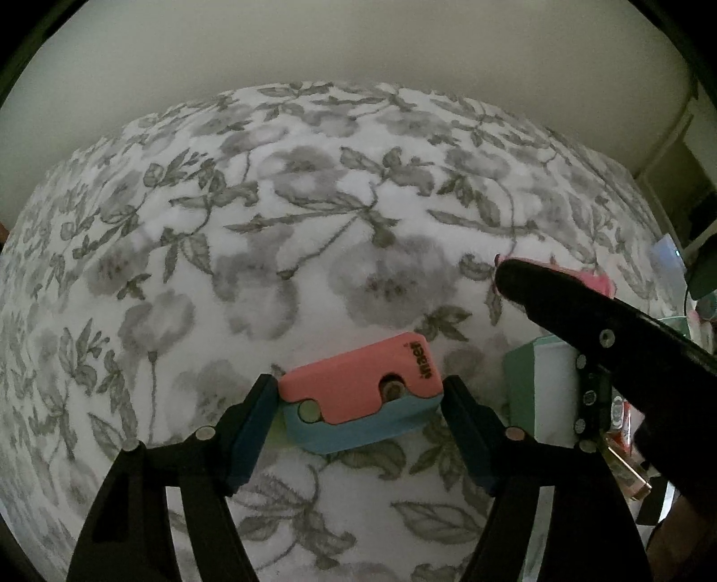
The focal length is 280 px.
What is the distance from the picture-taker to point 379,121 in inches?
8.88

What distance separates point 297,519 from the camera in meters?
0.112

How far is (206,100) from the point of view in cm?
25.4

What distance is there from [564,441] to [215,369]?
222 mm

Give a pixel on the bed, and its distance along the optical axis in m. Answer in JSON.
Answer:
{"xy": [314, 188], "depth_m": 0.182}

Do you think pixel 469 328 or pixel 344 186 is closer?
pixel 469 328

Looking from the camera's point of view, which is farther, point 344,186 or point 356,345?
point 344,186

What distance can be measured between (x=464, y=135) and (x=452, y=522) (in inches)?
12.71

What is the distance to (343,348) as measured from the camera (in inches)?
5.81

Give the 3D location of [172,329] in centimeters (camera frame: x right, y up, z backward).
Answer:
(-11.6, -1.4, -14.5)

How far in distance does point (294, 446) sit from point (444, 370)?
9.1cm

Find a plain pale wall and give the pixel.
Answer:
(359,49)

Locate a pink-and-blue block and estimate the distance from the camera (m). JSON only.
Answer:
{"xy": [359, 394], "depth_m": 0.105}

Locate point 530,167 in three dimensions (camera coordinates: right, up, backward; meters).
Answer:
(0.181, 0.146, -0.218)

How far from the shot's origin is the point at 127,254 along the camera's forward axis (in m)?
0.157

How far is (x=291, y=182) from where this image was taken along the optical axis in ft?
0.605

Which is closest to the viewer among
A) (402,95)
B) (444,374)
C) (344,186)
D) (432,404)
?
(432,404)

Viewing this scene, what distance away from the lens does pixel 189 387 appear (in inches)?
5.27

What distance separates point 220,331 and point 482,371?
155 mm

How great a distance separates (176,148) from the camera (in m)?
0.213
